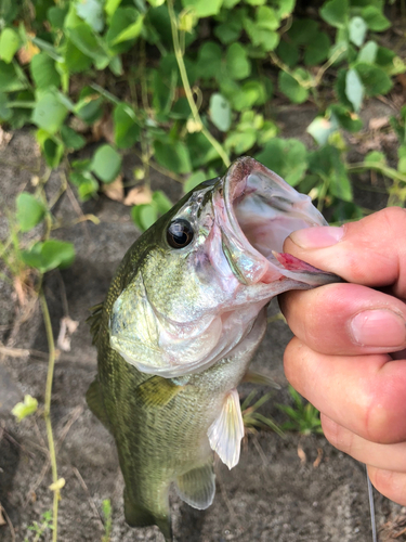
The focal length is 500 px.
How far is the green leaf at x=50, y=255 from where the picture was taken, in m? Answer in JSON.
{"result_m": 0.340}

